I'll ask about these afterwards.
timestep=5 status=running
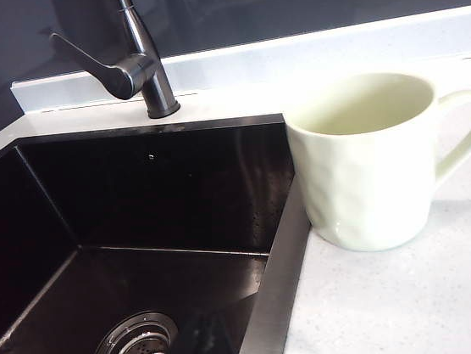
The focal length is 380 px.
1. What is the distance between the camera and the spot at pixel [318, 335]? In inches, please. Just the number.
8.4
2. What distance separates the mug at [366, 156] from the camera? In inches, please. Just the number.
8.1
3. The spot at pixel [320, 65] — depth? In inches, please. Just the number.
20.1
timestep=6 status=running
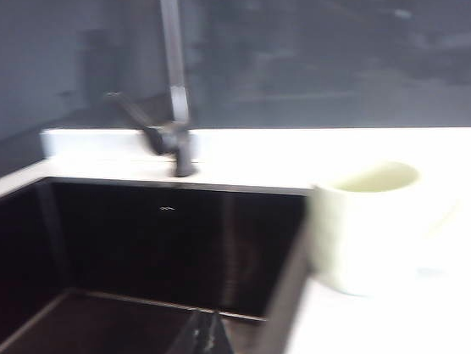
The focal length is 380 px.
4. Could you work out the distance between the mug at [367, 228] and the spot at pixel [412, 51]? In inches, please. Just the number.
14.4
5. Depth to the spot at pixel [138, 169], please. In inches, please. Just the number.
26.6
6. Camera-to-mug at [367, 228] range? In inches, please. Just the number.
11.0
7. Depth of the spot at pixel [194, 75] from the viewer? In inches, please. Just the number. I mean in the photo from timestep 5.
22.7
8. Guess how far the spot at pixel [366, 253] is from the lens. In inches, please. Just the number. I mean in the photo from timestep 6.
11.4
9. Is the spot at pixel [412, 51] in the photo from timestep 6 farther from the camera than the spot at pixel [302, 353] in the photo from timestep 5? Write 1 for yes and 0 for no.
1
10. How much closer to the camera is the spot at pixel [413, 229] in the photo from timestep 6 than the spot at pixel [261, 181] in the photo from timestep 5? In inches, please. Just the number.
7.3
